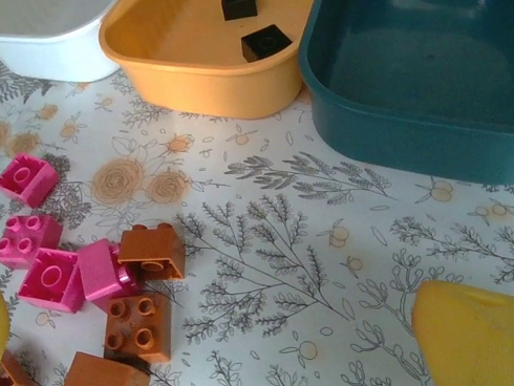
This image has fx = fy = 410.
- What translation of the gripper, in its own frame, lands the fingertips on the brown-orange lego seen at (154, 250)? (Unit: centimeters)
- 2.9 cm to the left, 7.7 cm down, 11.5 cm forward
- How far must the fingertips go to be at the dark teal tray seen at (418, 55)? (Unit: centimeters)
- about 29.4 cm
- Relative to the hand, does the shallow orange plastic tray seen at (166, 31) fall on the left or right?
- left
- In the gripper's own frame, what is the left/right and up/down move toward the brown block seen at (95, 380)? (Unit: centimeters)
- 5.3 cm to the left, 10.9 cm down
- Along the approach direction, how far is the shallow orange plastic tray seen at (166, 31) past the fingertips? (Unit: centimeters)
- about 33.2 cm
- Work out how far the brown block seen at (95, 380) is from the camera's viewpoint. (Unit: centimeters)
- about 19.3 cm
